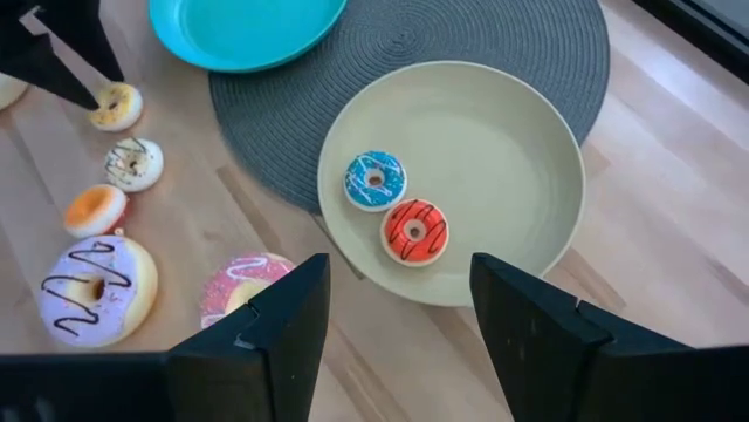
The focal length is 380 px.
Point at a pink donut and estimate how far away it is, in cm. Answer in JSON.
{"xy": [253, 270], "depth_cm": 27.4}
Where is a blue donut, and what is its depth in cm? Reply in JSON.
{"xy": [376, 168], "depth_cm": 29.8}
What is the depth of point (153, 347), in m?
0.289
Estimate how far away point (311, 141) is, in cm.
33.1
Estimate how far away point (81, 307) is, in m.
0.275
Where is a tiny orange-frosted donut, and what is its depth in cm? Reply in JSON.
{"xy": [414, 230], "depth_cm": 27.7}
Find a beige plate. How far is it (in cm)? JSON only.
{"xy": [476, 135], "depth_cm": 31.4}
